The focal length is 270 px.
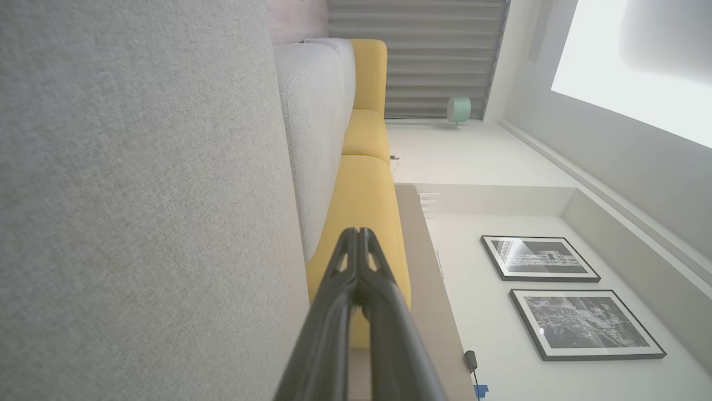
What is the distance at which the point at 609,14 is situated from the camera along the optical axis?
6.697 feet

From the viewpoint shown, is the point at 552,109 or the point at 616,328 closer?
the point at 616,328

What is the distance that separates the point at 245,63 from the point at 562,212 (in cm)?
272.7

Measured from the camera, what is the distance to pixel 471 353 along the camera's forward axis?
97.7 cm

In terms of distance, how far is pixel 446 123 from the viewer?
3.457 metres

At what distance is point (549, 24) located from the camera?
275.5 cm

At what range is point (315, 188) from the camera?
776 mm

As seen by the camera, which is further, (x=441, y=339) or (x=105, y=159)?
(x=441, y=339)

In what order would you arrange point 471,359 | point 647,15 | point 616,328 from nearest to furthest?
point 471,359 → point 616,328 → point 647,15

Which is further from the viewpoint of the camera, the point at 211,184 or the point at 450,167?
the point at 450,167

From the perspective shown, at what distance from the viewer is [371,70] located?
263.1cm

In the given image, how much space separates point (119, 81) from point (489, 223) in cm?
234.4

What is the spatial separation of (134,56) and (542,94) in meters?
3.706

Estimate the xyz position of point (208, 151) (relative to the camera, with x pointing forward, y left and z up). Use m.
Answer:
(0.213, 0.116, 0.048)

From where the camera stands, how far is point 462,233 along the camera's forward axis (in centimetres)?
202.8

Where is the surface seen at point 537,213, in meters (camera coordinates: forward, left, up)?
(2.253, -1.522, -0.004)

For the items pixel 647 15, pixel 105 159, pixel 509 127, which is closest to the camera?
pixel 105 159

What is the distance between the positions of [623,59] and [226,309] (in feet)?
9.973

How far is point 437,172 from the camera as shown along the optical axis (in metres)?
2.264

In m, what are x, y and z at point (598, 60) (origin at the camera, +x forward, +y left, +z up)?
(2.166, -2.035, 1.273)

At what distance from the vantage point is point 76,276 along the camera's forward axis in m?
0.122

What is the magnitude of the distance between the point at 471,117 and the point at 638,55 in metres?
1.875

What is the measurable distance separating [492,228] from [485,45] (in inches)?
95.87
